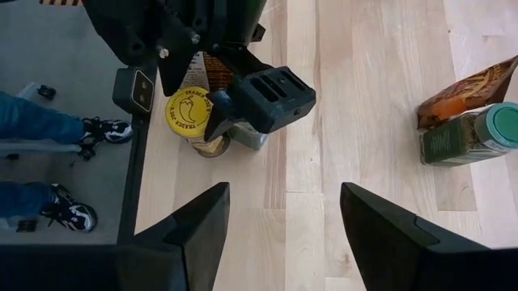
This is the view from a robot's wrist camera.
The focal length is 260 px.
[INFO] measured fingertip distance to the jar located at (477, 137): 24.0 cm
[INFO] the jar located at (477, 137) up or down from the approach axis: down
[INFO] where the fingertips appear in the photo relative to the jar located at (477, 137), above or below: below
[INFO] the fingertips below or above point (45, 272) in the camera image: above
